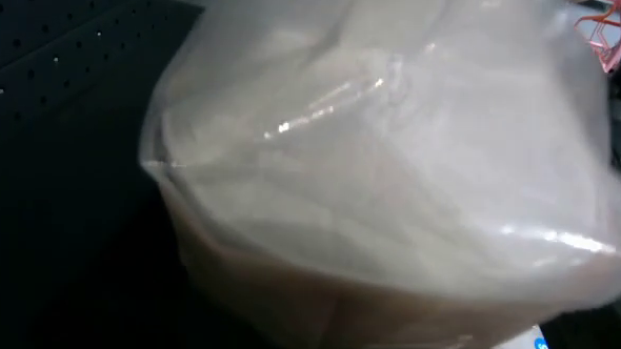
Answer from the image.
8.8 inches: is the spot at pixel column 111, row 13 farther than that from the camera? Reply YES or NO.
Answer: YES
Find the depth of the spot at pixel column 62, row 183. A rough figure will do. Answer in a sentence.
Answer: The depth of the spot at pixel column 62, row 183 is 10 inches.
What depth does the camera see the spot at pixel column 54, row 206 at? A rough figure will do. Answer in a sentence.
Answer: The scene depth at the spot at pixel column 54, row 206 is 10 inches.
What's the range from the camera to the spot at pixel column 25, row 160? A rough figure will do. Answer in a sentence.
Answer: Measured from the camera, the spot at pixel column 25, row 160 is 10 inches away.
I want to know how far the spot at pixel column 153, row 73 is from the camera. A rough figure will do. Answer in a sentence.
Answer: From the look of it, the spot at pixel column 153, row 73 is 14 inches from the camera.
What's the spatial distance between the spot at pixel column 166, row 12 and the spot at pixel column 111, row 13? A rough figure will do. Answer in a sentence.
Answer: The vector from the spot at pixel column 166, row 12 to the spot at pixel column 111, row 13 has a length of 3 inches.
Could you estimate how far the spot at pixel column 28, row 113 is from the camera? A rough figure will do. Answer in a sentence.
Answer: In this image, the depth of the spot at pixel column 28, row 113 is roughly 11 inches.
